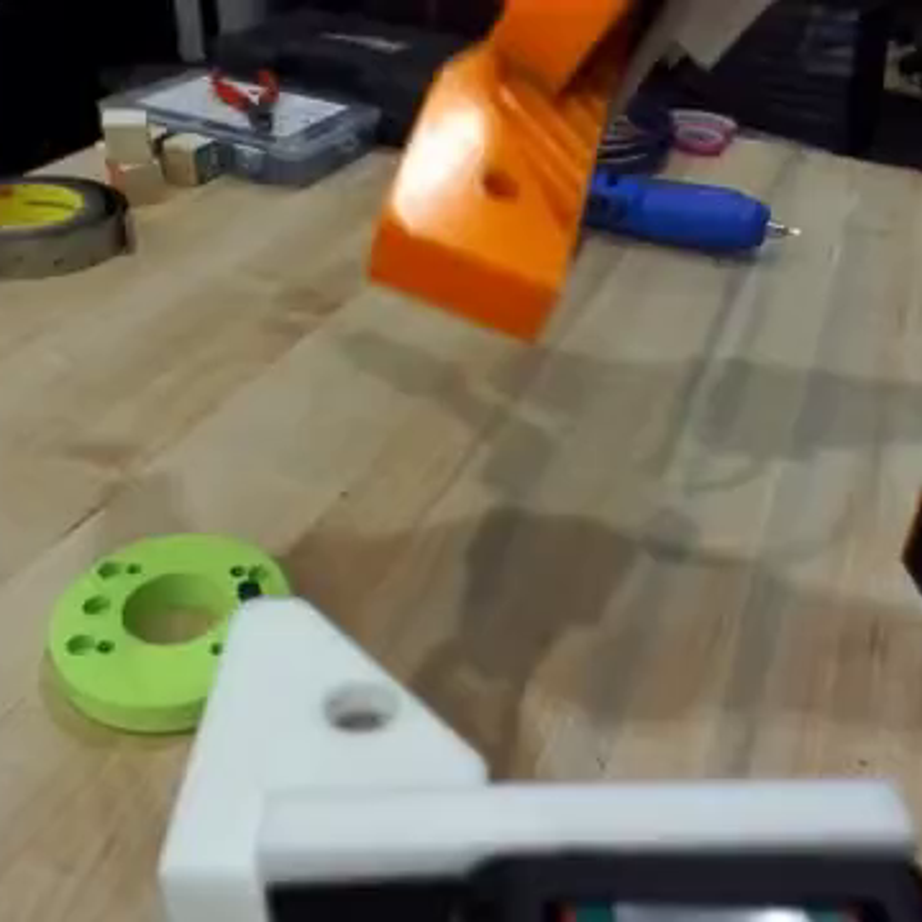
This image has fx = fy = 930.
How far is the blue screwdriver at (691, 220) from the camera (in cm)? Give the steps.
True span ≈ 4.3 cm
Opposite edges: (688, 246), (697, 185)
Span in the image = √((697 − 688)² + (246 − 185)²) = 62 px
Depth = focal length × true span ÷ span in the image = 930 × 4.3 ÷ 62 = 64.5 cm
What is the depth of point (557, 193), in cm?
19.7
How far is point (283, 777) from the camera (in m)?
0.10
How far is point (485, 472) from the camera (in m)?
0.46
